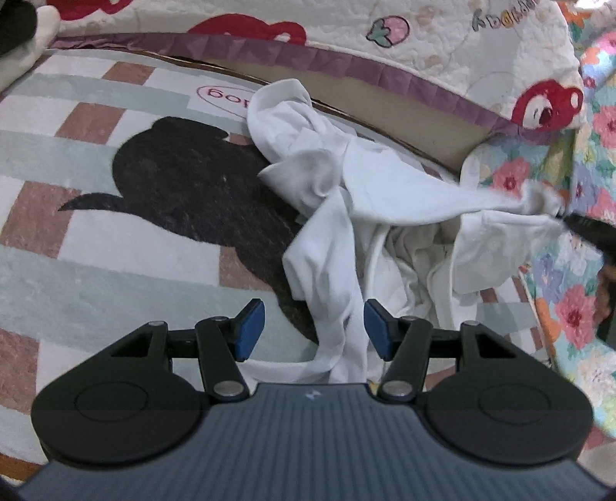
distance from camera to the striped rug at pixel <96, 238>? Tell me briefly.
0.180 m, roughly.
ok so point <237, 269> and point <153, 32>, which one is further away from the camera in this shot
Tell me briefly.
My answer is point <153, 32>.
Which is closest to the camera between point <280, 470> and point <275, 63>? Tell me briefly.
Point <280, 470>, by the look of it.
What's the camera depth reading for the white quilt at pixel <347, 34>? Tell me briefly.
It's about 0.392 m away.
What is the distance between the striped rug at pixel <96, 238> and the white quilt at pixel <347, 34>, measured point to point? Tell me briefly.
Close to 0.462 m.
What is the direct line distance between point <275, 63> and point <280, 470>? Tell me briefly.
Somewhere around 0.516 m.
